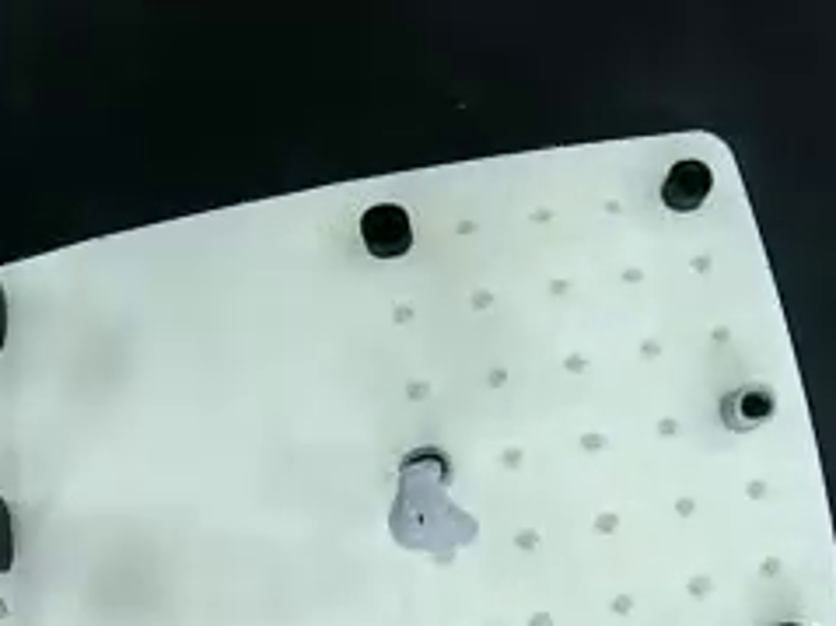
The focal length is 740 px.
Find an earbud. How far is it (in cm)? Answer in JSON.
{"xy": [428, 501], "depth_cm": 14.3}
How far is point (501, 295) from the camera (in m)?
0.184
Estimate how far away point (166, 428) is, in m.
0.180
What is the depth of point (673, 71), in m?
0.203
